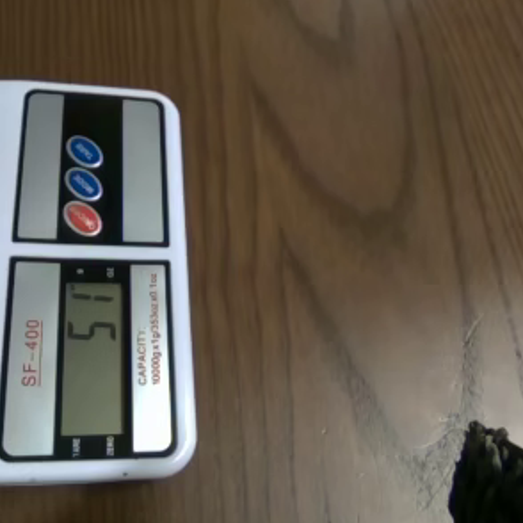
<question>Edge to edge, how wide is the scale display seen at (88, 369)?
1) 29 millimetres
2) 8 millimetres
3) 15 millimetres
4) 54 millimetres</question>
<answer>4) 54 millimetres</answer>
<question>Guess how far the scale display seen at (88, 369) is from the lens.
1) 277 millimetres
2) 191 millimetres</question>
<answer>2) 191 millimetres</answer>
